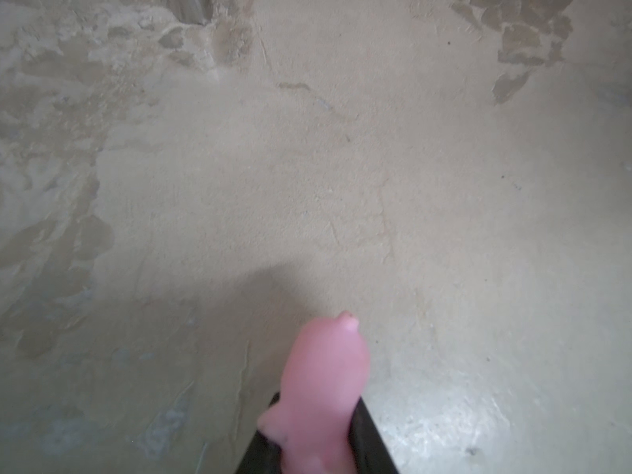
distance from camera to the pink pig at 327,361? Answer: Looks like 3.3 in.
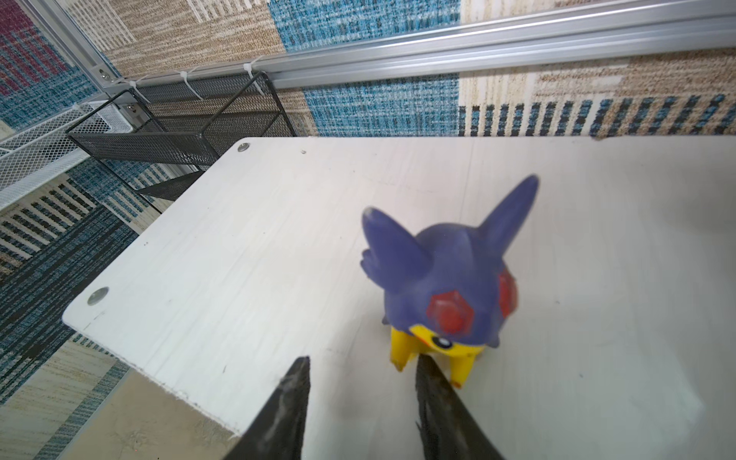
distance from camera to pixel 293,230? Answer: Looks like 6.7 in.
